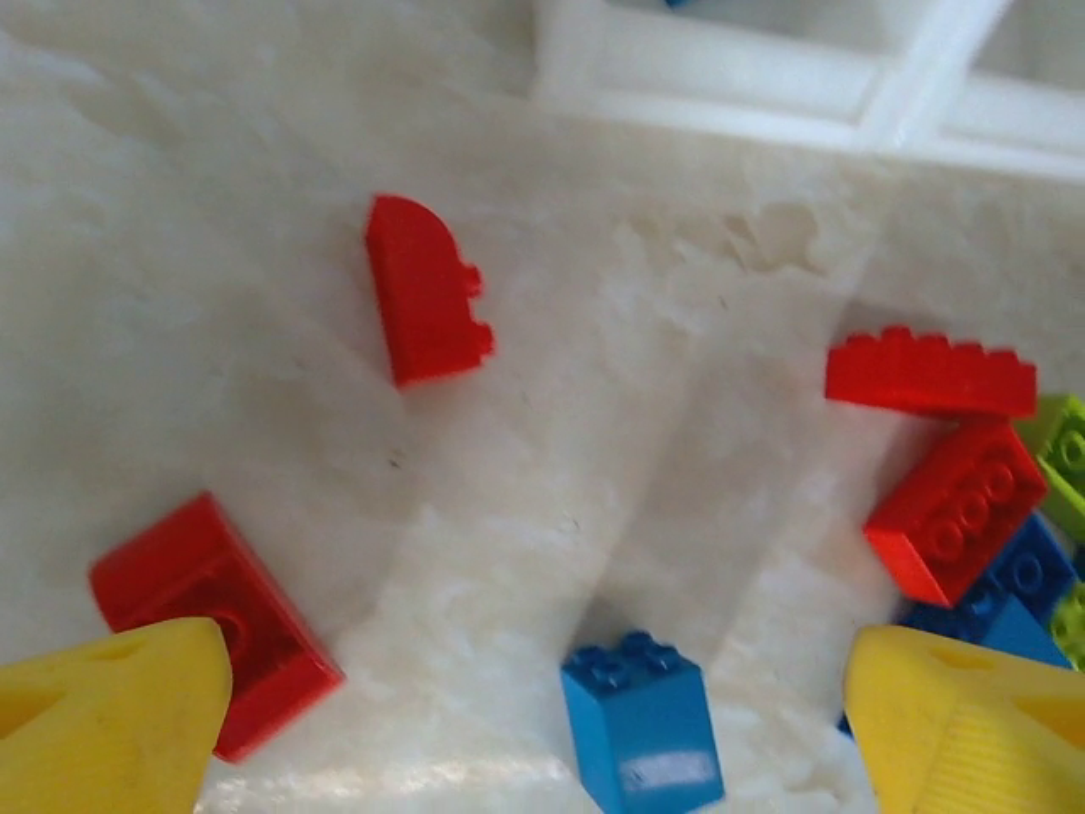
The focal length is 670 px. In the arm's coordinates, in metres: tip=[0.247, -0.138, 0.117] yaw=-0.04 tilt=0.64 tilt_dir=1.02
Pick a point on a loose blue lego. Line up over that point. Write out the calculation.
Loose blue lego: pixel (645, 719)
Spot straight below the gripper: (411, 561)
Offset right in the image ≈ 0.058 m
Offset up in the image ≈ -0.040 m
Image right, in the arm's axes = (cos(yaw), sin(yaw)) = (cos(-0.04), sin(-0.04)) = (0.999, -0.040)
Image up, in the arm's axes = (-sin(yaw), cos(yaw)) = (0.040, 0.999)
Move = offset right · image right + offset up · image up = 0.058 · (0.999, -0.040) + (-0.040) · (0.040, 0.999) = (0.056, -0.042) m
Target = tip + move = (0.247, -0.138) + (0.056, -0.042) = (0.303, -0.180) m
Distance to move = √(0.056² + (-0.042)²) = 0.070 m
Lined up before the move (within 0.02 m)? 0.070 ≥ 0.02, so no
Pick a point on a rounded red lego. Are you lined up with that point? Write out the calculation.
Rounded red lego: pixel (424, 312)
Spot straight below the gripper: (411, 561)
Offset right in the image ≈ -0.003 m
Offset up in the image ≈ 0.066 m
Image right, in the arm's axes = (cos(yaw), sin(yaw)) = (cos(-0.04), sin(-0.04)) = (0.999, -0.040)
Image up, in the arm's axes = (-sin(yaw), cos(yaw)) = (0.040, 0.999)
Move = offset right · image right + offset up · image up = -0.003 · (0.999, -0.040) + 0.066 · (0.040, 0.999) = (0.000, 0.066) m
Target = tip + move = (0.247, -0.138) + (0.000, 0.066) = (0.247, -0.072) m
Distance to move = √(0.000² + 0.066²) = 0.066 m
Lined up (within 0.02 m)? 0.066 ≥ 0.02, so no
